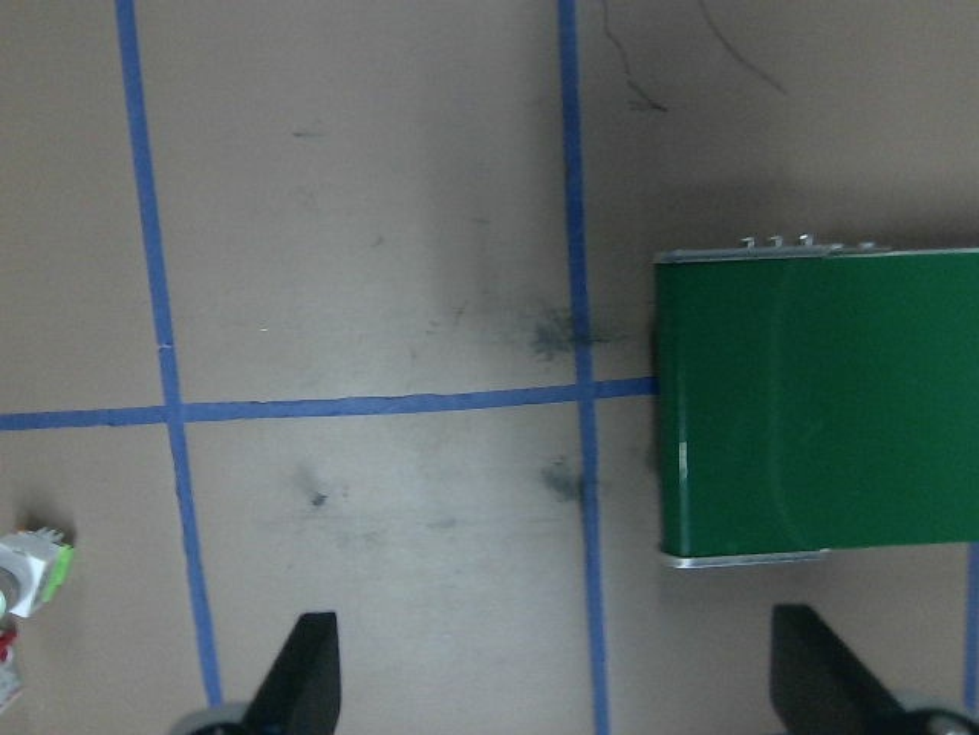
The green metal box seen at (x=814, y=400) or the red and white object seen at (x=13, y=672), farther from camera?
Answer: red and white object
